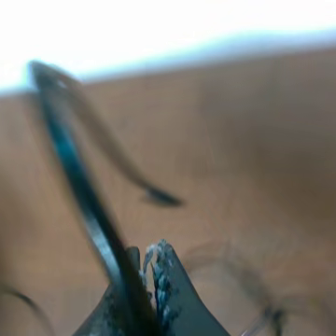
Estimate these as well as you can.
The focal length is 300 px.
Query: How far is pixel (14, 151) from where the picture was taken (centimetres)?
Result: ~45.6 cm
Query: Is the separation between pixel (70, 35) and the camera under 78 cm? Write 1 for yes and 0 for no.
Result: 1
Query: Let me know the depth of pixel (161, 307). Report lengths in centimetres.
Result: ~6.2 cm
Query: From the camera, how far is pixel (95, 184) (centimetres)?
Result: ~41.3 cm
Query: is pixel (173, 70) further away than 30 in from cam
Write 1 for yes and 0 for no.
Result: 0
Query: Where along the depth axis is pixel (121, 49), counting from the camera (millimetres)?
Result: ~486 mm
